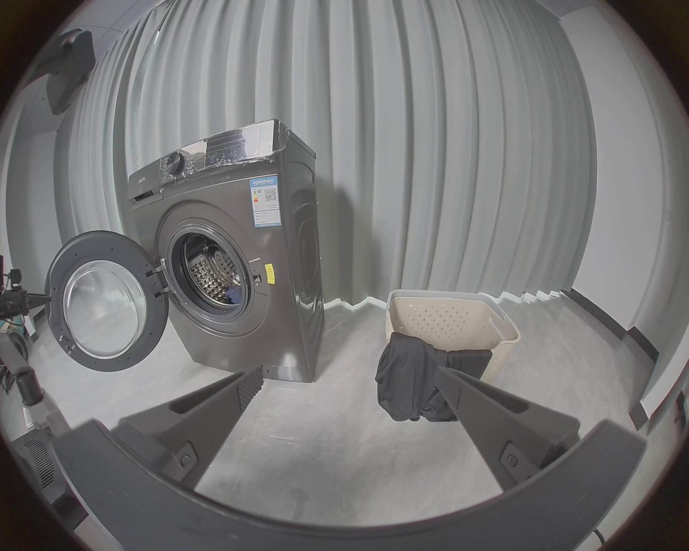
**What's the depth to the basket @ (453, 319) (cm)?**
63.6 cm

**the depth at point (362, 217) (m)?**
0.952 m

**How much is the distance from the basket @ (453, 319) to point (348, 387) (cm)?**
47.8 cm

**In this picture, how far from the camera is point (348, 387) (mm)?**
656 mm

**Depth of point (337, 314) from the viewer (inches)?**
43.8 in

